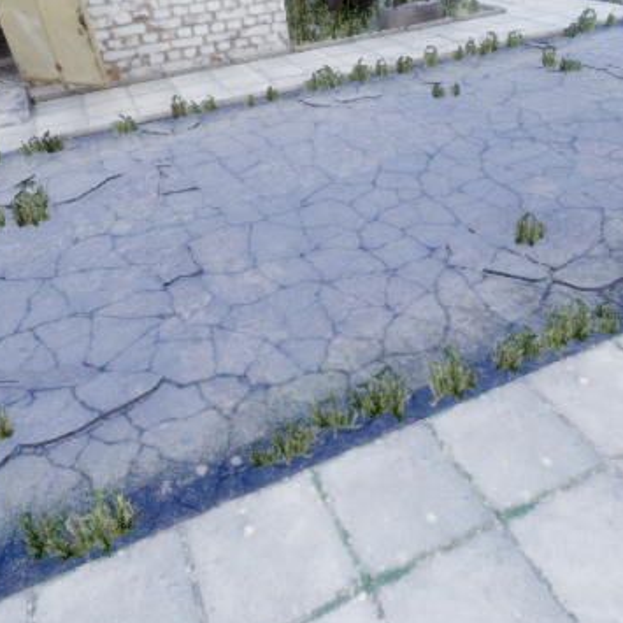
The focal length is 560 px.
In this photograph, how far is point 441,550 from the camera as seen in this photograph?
149 inches

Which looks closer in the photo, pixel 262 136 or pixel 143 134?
pixel 262 136

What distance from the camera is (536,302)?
18.4ft

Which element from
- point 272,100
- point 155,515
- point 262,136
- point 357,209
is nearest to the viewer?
point 155,515

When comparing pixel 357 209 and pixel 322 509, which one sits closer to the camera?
pixel 322 509

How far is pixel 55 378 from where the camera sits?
5.52 metres

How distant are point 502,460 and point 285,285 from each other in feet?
10.0

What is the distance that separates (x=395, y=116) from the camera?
1008 centimetres

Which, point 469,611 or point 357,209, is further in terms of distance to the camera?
point 357,209

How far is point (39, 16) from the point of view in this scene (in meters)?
11.6

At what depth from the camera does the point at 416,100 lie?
34.9 feet

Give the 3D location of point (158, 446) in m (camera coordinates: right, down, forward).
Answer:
(-1.23, 1.09, 4.75)

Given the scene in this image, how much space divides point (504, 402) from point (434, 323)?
1.15 metres

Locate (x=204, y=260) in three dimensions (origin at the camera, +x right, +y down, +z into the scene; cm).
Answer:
(-128, -64, 691)

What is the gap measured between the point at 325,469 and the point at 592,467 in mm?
1976

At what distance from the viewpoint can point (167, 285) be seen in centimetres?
657

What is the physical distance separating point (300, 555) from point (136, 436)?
1.81 metres

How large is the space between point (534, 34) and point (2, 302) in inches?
514

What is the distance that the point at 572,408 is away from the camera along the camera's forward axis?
4536 mm

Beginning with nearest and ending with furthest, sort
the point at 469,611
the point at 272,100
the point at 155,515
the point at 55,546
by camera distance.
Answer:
the point at 469,611, the point at 55,546, the point at 155,515, the point at 272,100

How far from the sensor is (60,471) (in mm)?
4683

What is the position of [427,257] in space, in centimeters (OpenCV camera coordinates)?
(136, -65, 644)

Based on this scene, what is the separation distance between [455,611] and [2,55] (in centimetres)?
1774
